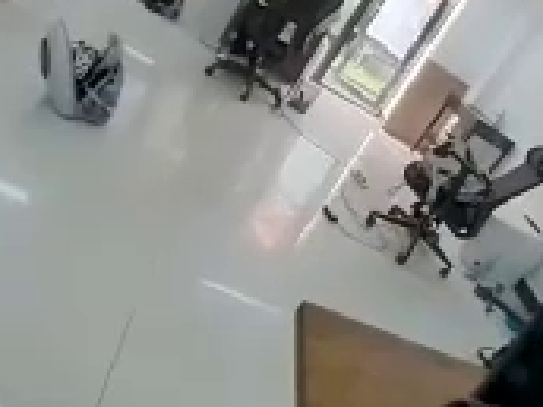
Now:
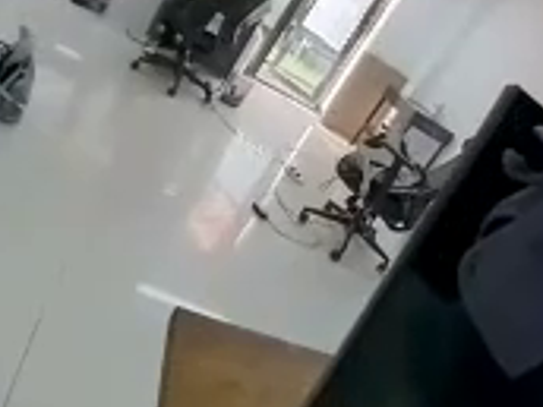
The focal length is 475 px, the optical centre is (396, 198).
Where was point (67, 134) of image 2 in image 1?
[143, 135]
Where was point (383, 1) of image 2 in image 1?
[445, 10]
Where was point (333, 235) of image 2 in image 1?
[398, 238]
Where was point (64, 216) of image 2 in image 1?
[152, 213]
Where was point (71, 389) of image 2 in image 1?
[163, 375]
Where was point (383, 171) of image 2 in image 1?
[450, 179]
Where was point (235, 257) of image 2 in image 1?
[296, 257]
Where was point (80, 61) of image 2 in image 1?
[153, 66]
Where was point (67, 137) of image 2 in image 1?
[143, 138]
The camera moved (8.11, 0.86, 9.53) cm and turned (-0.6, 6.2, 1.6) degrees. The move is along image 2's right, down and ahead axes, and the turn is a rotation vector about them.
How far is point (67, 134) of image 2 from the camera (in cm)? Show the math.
Match in image 1: (143, 135)
Lens distortion: too large to triangulate
Estimated depth ≈ 207.5 cm
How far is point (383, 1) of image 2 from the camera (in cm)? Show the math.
Match in image 1: (445, 10)
Lens distortion: too large to triangulate
Estimated depth ≈ 528.7 cm
